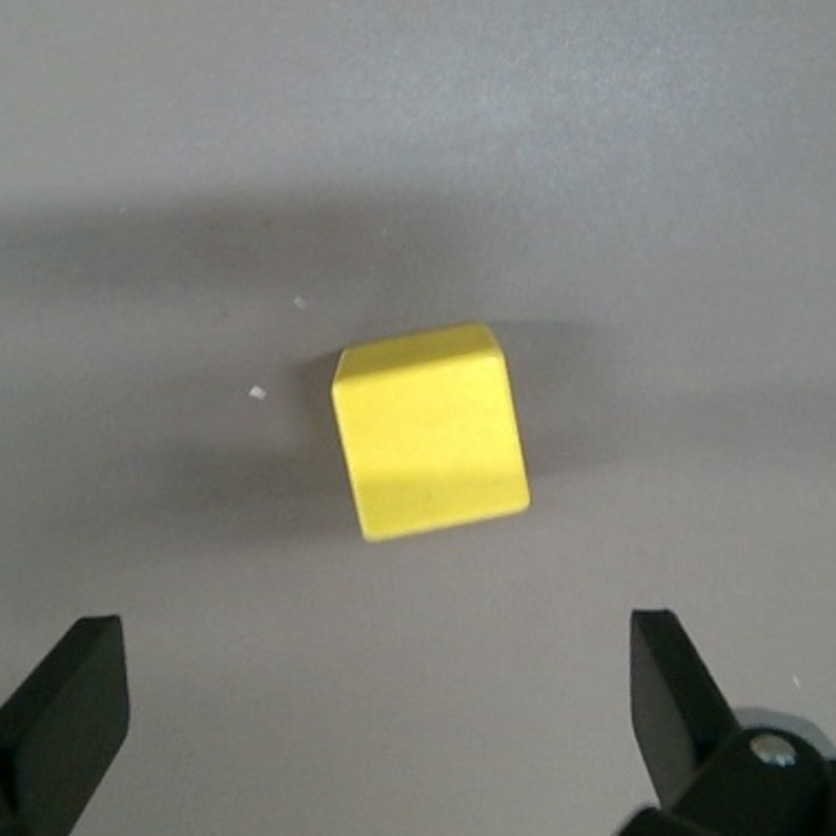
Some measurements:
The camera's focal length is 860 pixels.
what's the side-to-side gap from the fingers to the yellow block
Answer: right: 0.8 centimeters
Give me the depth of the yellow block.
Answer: 24.7 centimeters
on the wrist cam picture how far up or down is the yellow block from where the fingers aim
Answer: up: 2.5 centimeters
